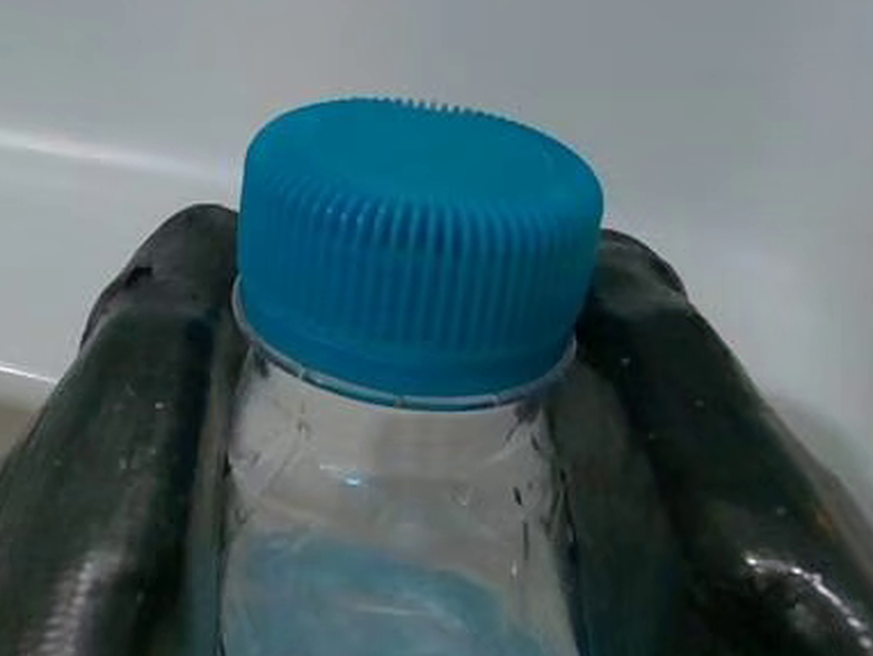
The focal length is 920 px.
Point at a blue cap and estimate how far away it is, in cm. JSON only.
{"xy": [419, 241], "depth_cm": 6.5}
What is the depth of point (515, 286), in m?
0.067
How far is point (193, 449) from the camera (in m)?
0.062
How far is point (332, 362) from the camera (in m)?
0.070
